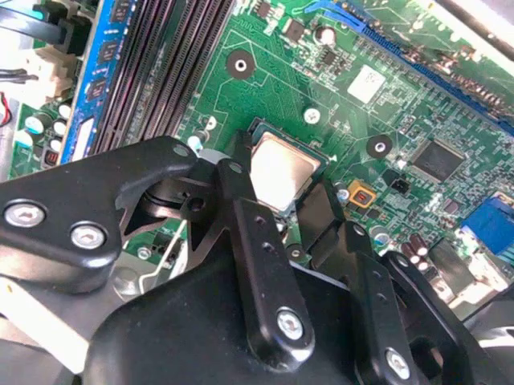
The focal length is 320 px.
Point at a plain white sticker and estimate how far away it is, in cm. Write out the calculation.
Location: (368, 82)
Endpoints: (355, 77), (376, 91)
Apparent span = sqrt((376 - 355)**2 + (91 - 77)**2) = 25 px
Physical span ~ 1.1 cm
Depth = focal length * physical span / apparent span = 320 * 1.1 / 25 = 14.1 cm
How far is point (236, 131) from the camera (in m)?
0.146
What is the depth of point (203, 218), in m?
0.111
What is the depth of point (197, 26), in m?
0.123
